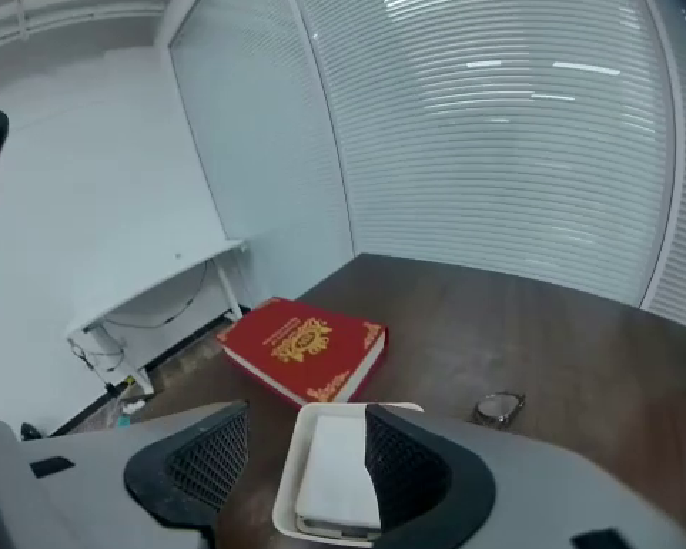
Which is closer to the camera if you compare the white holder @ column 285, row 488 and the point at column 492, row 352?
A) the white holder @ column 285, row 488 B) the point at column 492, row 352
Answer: A) the white holder @ column 285, row 488
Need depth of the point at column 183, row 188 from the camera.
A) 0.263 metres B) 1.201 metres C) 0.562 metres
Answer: B) 1.201 metres
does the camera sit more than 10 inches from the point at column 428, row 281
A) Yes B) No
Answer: A) Yes
